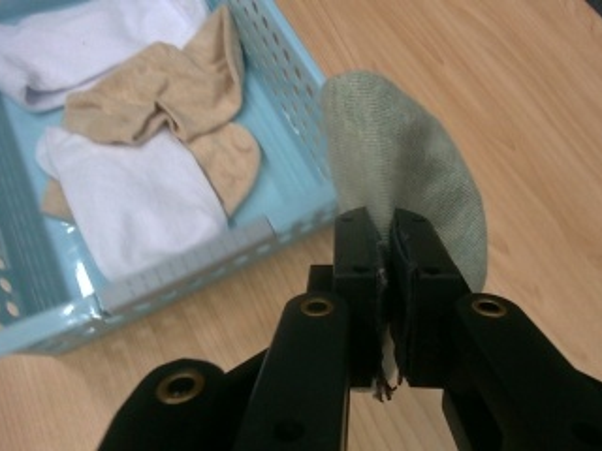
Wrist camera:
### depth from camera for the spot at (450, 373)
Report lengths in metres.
Its depth is about 0.076 metres.

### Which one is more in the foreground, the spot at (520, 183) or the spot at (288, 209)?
The spot at (288, 209) is nearer.

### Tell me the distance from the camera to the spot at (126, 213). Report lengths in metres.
Close to 0.254 metres.

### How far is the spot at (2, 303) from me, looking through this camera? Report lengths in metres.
Close to 0.229 metres.

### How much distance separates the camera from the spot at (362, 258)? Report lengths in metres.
Estimated at 0.084 metres.

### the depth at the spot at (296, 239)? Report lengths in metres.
Its depth is about 0.274 metres.

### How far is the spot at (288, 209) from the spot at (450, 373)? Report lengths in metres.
Looks like 0.132 metres.

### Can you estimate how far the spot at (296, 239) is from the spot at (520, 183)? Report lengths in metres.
Estimated: 0.182 metres.

